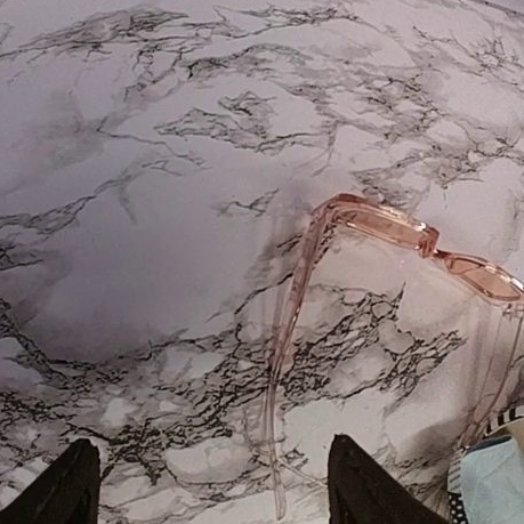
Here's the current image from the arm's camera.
Q: lateral offset of the pale blue cloth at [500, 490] from the end effector's fingertips.
Right by 0.188m.
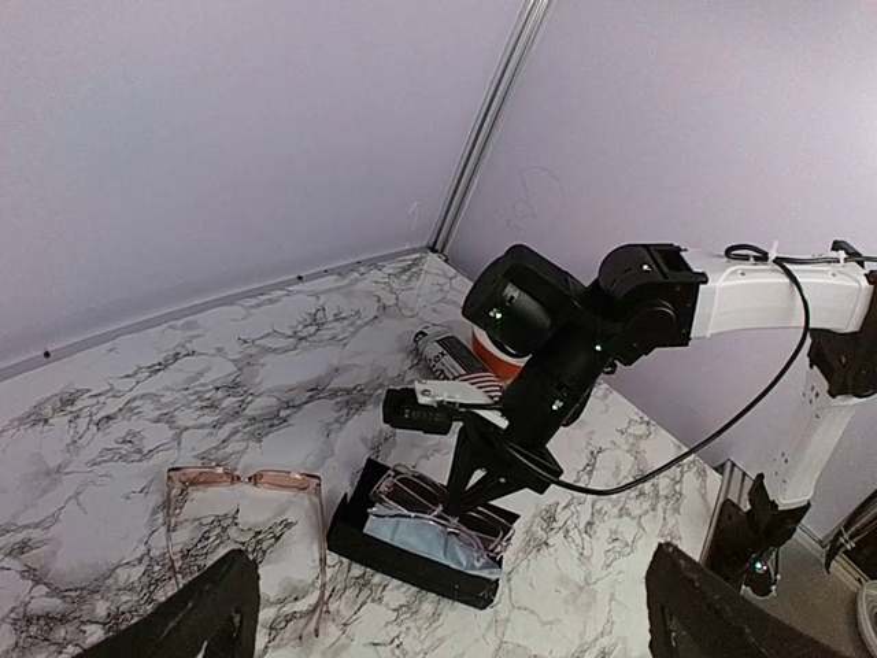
Q: lateral offset of the blue cloth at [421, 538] from the end effector's fingertips.
Left by 0.026m.
